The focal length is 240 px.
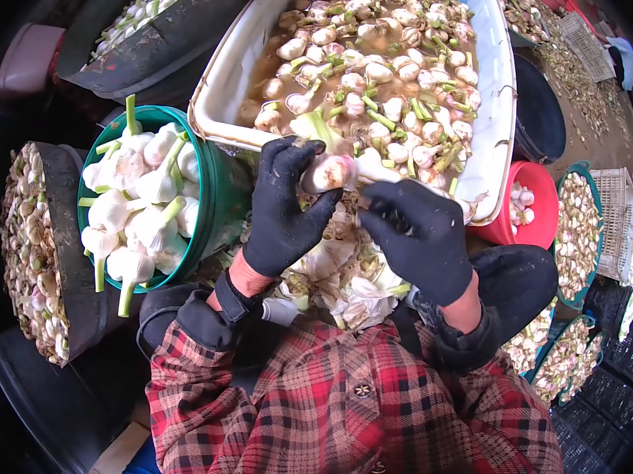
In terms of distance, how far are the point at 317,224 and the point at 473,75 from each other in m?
0.496

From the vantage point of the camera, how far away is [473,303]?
0.647 ft

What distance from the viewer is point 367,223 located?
0.685 ft

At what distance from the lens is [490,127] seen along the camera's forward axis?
32.4 centimetres

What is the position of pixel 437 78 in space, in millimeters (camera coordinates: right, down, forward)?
(245, -328, 374)

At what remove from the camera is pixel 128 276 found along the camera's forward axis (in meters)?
0.266

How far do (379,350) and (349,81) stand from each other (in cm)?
43.1

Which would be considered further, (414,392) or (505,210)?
(505,210)

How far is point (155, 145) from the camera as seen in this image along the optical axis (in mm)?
254

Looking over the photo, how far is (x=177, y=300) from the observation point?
0.276 meters

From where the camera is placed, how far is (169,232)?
0.939ft

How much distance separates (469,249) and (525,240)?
0.200 m

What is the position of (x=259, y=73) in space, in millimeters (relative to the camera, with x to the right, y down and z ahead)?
(-108, -315, 380)

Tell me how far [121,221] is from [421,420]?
433mm

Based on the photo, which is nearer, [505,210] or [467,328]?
[467,328]

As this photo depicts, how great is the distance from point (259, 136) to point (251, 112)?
5.01 inches

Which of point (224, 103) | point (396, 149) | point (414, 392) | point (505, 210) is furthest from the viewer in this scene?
point (505, 210)

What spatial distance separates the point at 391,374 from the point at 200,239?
0.295 meters

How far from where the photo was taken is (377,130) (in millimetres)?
381

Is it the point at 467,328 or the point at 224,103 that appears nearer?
the point at 467,328

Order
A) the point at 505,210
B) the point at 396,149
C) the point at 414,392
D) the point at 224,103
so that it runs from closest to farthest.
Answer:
1. the point at 414,392
2. the point at 224,103
3. the point at 396,149
4. the point at 505,210

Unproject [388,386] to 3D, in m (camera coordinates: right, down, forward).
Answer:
(0.070, 0.145, 0.196)

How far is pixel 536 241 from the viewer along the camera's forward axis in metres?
0.503
